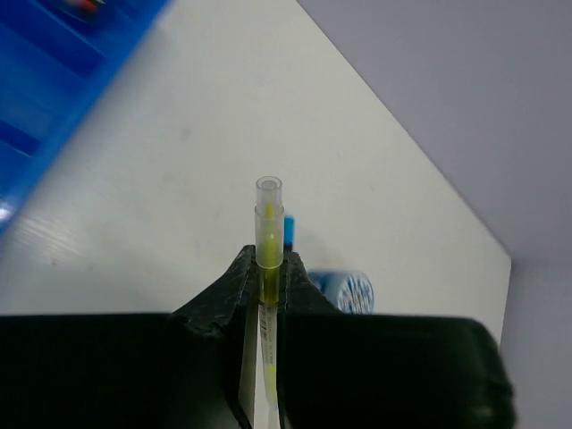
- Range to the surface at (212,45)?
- about 393 millimeters
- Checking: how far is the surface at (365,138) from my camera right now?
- about 546 millimeters
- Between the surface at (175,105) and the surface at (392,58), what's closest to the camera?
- the surface at (175,105)
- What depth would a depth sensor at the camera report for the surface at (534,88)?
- about 455 millimeters
